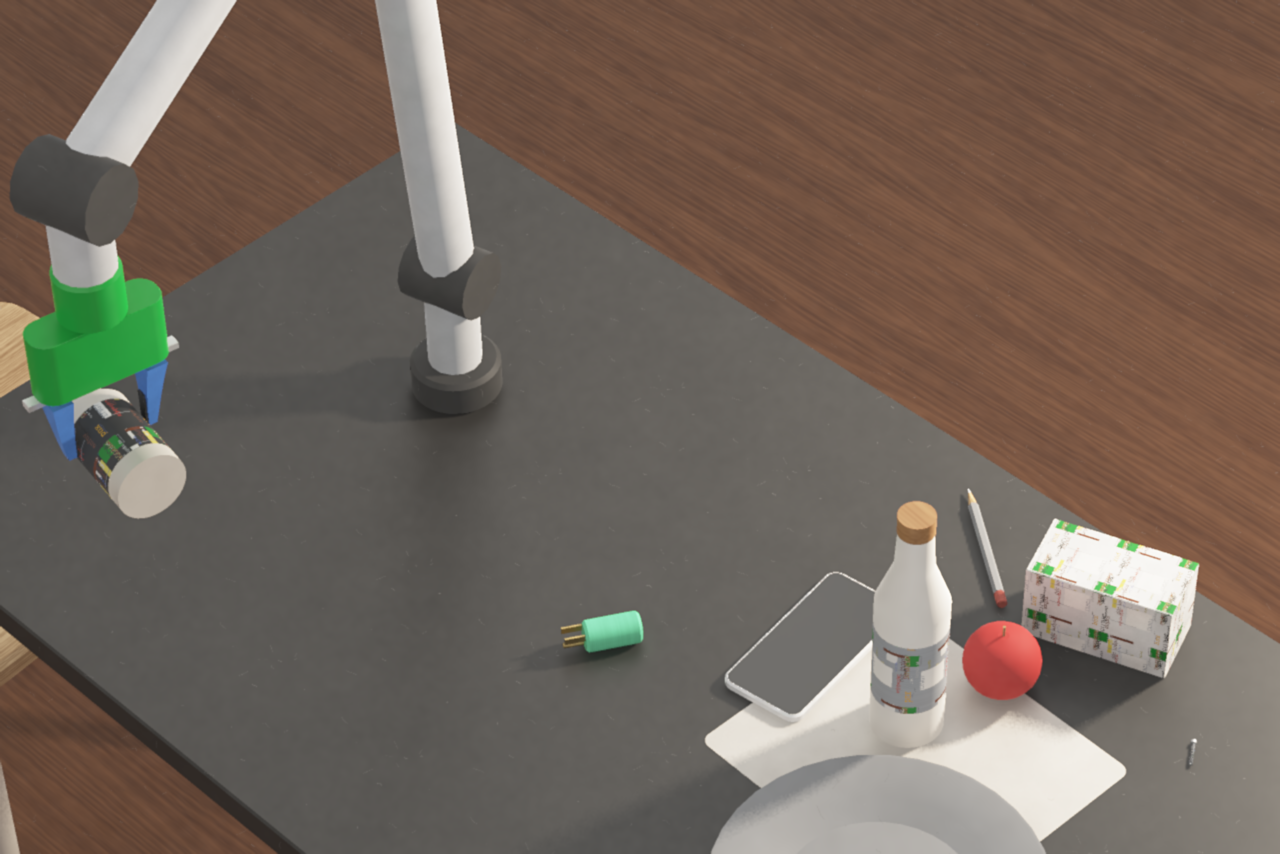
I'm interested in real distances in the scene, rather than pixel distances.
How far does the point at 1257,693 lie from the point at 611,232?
30.94 inches

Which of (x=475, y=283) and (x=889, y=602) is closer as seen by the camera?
(x=889, y=602)

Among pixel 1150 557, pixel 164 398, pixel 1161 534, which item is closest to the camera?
pixel 1150 557

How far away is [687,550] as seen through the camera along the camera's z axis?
9.885 ft

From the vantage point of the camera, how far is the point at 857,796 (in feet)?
9.18

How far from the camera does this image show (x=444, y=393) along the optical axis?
3119 mm

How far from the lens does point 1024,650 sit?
2.85 metres

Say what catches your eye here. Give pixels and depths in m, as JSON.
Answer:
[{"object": "pencil", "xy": [986, 552], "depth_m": 2.994}, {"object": "bottle", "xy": [910, 637], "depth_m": 2.760}]

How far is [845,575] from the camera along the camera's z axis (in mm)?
2978

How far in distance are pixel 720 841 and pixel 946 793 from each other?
185 mm

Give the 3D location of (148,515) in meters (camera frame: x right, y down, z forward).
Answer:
(-0.365, 0.066, 2.657)

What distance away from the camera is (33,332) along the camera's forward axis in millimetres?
2581

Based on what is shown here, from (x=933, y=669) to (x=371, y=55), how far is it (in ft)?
7.68

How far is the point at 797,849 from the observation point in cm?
276.8

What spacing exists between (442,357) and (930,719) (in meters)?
0.57

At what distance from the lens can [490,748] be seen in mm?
2855

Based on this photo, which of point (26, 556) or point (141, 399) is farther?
point (26, 556)

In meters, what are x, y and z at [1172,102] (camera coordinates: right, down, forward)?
(0.721, -0.439, 4.839)
